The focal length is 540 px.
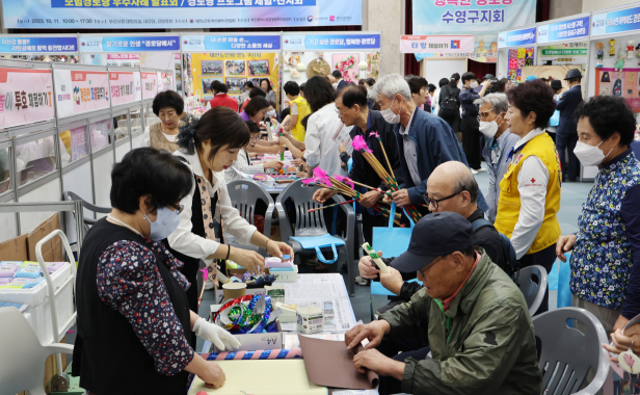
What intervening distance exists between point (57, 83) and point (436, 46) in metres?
9.19

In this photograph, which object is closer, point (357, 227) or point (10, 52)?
point (357, 227)

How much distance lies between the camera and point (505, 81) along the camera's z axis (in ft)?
26.4

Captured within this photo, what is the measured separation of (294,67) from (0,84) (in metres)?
8.01

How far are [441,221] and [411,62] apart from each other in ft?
42.4

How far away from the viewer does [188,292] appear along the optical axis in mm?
2380

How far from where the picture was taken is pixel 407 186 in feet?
11.3

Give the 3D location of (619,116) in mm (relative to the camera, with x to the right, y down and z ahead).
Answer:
(1204, -323, 2196)

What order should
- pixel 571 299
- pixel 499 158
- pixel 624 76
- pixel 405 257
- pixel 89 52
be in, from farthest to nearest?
pixel 89 52 → pixel 624 76 → pixel 499 158 → pixel 571 299 → pixel 405 257

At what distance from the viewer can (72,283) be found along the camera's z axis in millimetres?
2725

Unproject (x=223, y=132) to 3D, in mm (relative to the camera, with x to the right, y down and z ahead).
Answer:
(-402, -272, 2274)

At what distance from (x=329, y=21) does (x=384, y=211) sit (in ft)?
33.7

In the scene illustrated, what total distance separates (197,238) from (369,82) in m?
6.92

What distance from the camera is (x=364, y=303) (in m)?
4.09

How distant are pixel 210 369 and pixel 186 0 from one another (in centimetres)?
1229

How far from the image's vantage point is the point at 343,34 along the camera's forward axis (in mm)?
10527

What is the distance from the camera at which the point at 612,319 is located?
2.26 metres

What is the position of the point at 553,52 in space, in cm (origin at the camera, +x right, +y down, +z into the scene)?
(414, -257, 970)

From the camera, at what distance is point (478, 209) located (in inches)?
90.3

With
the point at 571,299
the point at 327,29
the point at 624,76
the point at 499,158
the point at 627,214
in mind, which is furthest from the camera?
the point at 327,29

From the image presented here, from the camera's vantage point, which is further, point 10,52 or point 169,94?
point 10,52

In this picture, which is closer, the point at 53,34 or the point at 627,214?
the point at 627,214

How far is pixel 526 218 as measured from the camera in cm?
260
